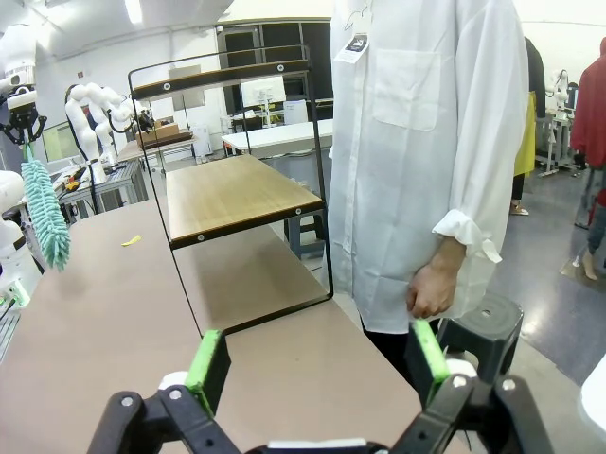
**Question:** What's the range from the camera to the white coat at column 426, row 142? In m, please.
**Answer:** 0.500 m, roughly.

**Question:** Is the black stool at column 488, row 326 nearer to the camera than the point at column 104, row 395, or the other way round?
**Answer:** Should be the point at column 104, row 395.

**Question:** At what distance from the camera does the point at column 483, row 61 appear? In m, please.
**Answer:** Somewhere near 0.386 m.

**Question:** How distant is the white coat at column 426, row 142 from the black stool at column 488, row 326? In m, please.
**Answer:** They're about 0.730 m apart.

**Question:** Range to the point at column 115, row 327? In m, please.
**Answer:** That's 0.495 m.

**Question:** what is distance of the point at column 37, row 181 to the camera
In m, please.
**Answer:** Around 0.575 m.

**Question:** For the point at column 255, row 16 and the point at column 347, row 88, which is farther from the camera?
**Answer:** The farther one is the point at column 255, row 16.

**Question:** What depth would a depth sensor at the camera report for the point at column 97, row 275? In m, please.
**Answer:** 0.658 m from the camera.

